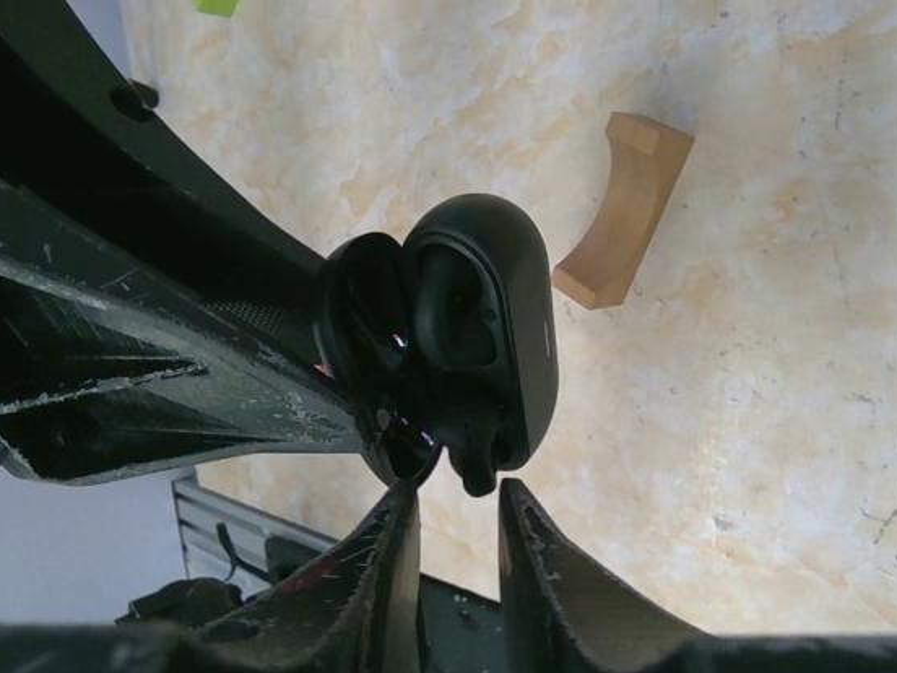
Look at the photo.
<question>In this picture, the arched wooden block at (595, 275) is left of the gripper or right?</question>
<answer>right</answer>
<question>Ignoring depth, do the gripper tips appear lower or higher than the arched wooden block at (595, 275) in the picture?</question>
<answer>lower</answer>
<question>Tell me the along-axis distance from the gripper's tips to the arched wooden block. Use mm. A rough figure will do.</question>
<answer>approximately 150 mm</answer>
